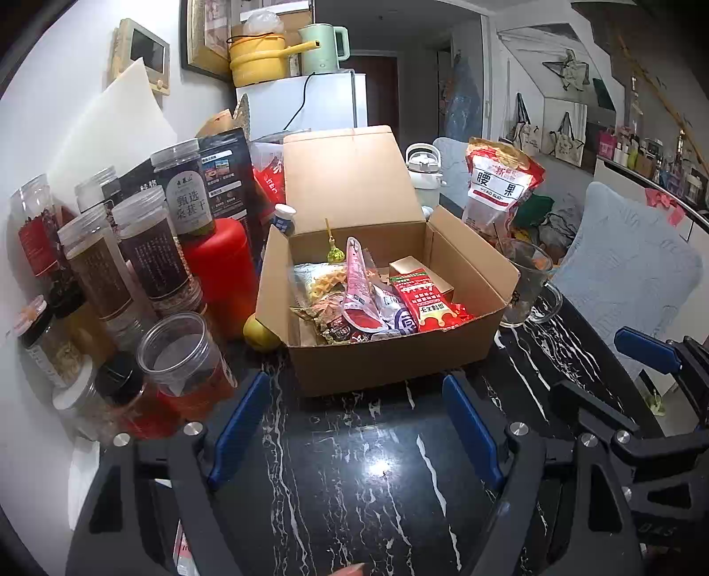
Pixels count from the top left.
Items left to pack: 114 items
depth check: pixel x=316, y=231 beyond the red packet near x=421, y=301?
Yes.
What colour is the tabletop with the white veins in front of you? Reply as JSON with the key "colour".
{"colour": "black"}
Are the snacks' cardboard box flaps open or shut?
Open
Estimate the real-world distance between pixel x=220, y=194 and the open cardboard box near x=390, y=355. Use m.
0.333 meters.
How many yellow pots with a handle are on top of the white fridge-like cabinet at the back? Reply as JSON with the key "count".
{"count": 1}
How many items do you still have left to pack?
You still have 114 items left to pack.
